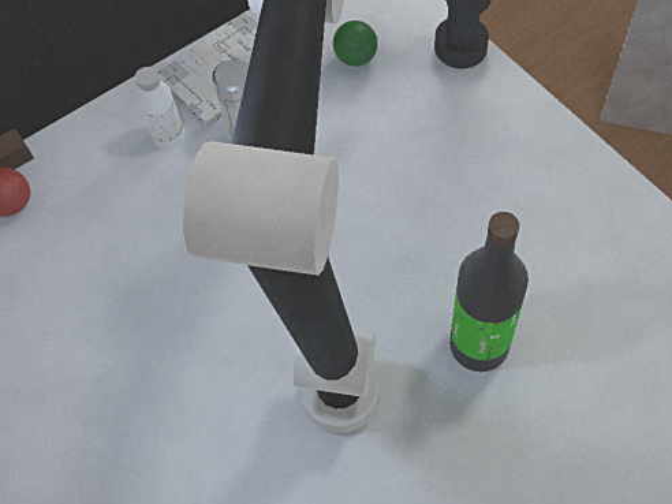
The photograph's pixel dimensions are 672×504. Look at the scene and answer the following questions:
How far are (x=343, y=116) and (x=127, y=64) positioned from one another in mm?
652

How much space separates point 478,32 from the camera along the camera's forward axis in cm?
133.7

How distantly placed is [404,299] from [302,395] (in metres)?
0.19

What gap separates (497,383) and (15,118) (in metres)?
1.07

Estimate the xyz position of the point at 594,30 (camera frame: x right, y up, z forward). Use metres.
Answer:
(0.745, 0.638, 2.575)

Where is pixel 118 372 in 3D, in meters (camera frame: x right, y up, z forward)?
(-0.266, -0.147, 1.157)

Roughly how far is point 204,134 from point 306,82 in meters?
0.69

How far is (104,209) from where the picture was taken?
126.9cm

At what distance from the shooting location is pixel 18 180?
1.24m

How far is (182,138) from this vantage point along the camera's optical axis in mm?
1312

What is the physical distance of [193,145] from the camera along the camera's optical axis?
131.1 centimetres

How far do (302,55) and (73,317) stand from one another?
25.33 inches

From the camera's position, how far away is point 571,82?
249.1 cm

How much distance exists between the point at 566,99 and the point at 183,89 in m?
1.42

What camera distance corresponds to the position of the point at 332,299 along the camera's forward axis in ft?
2.39

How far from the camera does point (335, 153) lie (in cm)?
129.1

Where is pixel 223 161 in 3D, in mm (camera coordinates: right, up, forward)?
(-65, 53, 541)

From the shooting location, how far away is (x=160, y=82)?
4.002 feet
